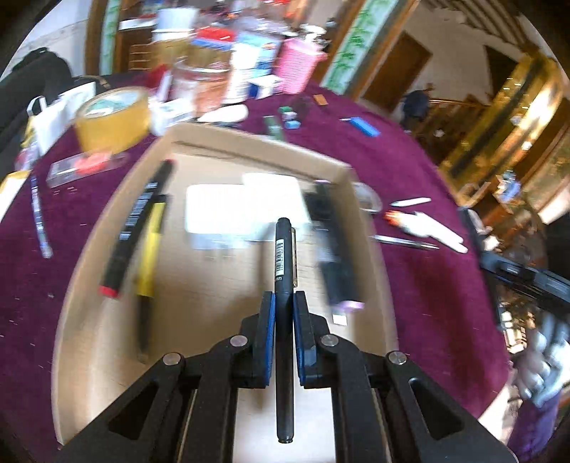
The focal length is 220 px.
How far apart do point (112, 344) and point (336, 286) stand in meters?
0.176

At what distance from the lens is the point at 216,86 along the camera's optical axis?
0.734 ft

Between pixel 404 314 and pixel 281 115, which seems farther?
pixel 281 115

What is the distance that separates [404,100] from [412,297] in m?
3.393

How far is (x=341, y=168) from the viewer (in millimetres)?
230

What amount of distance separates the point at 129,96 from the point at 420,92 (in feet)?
11.353

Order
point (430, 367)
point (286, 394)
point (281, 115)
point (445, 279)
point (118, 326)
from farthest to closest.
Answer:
point (281, 115) → point (445, 279) → point (430, 367) → point (118, 326) → point (286, 394)

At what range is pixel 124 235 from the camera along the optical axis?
13.4cm

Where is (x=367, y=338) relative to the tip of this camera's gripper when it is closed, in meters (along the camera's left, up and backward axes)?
(-0.064, -0.041, -0.017)

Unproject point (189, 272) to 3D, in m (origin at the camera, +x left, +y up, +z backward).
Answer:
(0.068, -0.024, -0.149)

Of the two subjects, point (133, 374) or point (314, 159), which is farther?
point (314, 159)

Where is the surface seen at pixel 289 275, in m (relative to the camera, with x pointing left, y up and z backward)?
(-0.003, -0.021, -0.128)

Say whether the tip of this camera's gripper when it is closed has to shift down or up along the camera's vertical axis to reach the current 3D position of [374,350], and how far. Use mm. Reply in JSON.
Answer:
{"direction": "down", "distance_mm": 47}

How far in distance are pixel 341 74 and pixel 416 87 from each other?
13.595 feet

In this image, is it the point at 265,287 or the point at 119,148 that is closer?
the point at 265,287

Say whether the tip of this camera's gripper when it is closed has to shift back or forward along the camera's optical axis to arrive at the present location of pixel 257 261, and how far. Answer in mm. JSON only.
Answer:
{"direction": "forward", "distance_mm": 41}

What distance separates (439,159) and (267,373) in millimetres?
3359

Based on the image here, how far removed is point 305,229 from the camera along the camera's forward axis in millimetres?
190

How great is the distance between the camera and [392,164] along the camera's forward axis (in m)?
0.410

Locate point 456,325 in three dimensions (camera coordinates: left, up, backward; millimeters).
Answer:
(-250, -124, -226)

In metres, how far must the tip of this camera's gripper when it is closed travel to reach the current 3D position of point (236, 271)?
0.048

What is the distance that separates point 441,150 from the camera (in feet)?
7.958

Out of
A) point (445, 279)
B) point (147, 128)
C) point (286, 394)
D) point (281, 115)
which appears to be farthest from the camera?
point (281, 115)

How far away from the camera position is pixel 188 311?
5.28 inches

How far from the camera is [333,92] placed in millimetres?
578

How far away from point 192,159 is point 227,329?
0.178m

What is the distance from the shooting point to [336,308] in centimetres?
16.1
